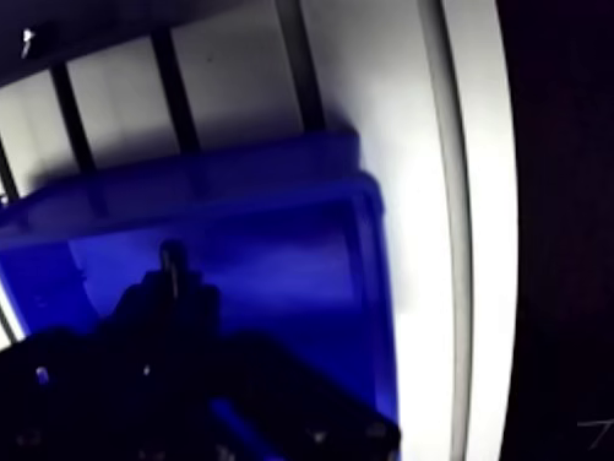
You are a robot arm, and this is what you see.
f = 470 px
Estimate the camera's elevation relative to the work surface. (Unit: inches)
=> 6.7 inches.
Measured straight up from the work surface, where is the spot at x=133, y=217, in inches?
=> 2.8 inches.
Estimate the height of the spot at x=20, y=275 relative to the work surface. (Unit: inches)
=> 1.2 inches.
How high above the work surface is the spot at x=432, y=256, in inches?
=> 0.0 inches.
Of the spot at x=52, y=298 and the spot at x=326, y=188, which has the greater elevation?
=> The spot at x=326, y=188.
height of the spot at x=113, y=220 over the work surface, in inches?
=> 2.8 inches.
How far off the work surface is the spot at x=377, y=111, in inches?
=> 0.0 inches.
